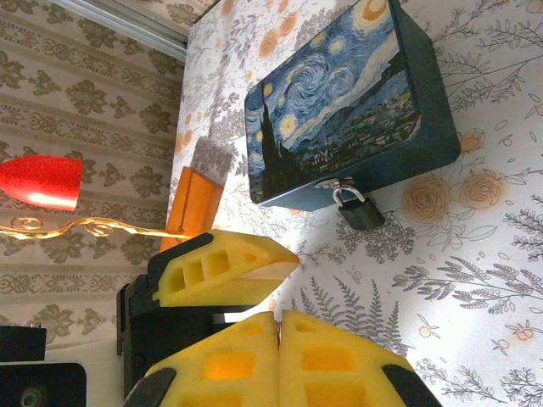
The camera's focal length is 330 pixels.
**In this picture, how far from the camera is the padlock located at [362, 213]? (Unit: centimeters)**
about 28.6 cm

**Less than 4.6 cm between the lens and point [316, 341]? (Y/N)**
N

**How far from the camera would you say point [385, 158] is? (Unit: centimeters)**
about 23.2 cm

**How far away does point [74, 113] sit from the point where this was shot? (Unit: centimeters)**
about 62.4 cm

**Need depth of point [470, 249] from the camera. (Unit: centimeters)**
about 24.1 cm

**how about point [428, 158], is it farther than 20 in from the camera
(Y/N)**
N

